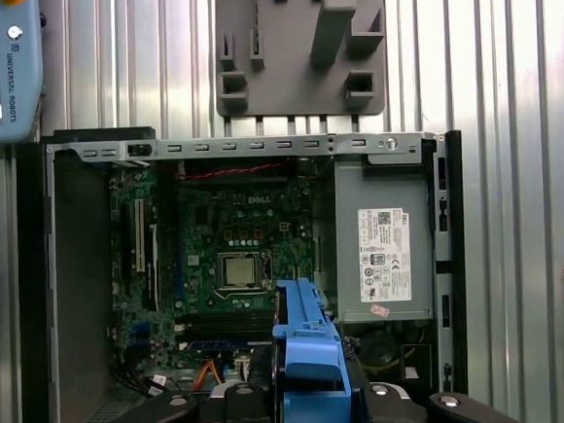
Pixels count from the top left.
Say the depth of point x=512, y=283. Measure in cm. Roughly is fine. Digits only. 48
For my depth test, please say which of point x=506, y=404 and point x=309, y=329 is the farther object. point x=506, y=404
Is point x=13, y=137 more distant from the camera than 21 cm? Yes.
